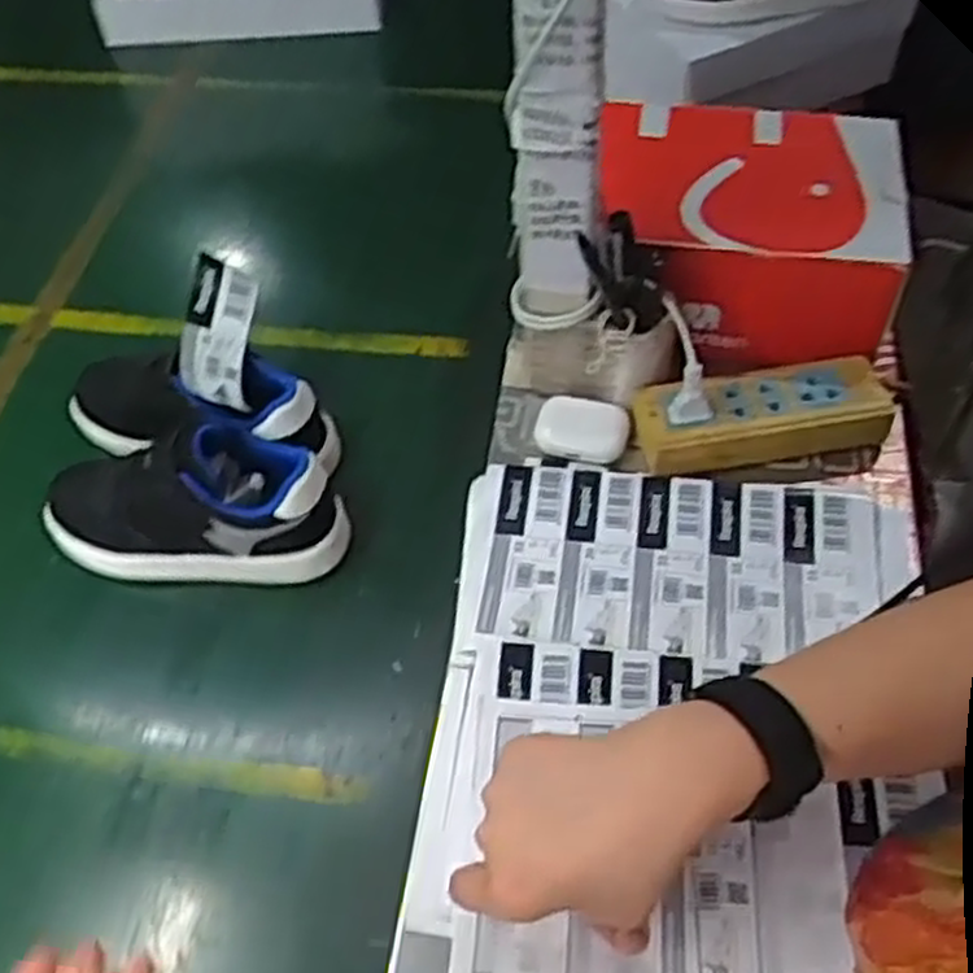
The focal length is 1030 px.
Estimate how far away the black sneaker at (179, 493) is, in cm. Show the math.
Edges: (42, 512), (351, 518)
True size across the line of sight ≈ 19.2 cm
Size in the image = √((351 − 42)² + (518 − 512)²) = 309 px
Distance from the camera = focal length × true size / size in the image = 1030 × 19.2 / 309 = 64.0 cm
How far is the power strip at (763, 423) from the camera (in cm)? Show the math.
Edges: (633, 438), (894, 399)
True size across the line of sight ≈ 16.8 cm
Size in the image = √((894 − 633)² + (438 − 399)²) = 264 px
Distance from the camera = focal length × true size / size in the image = 1030 × 16.8 / 264 = 65.5 cm
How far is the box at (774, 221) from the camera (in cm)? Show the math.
Edges: (602, 210), (909, 210)
True size across the line of sight ≈ 21.4 cm
Size in the image = 909 − 602 = 307 px
Distance from the camera = focal length × true size / size in the image = 1030 × 21.4 / 307 = 71.8 cm
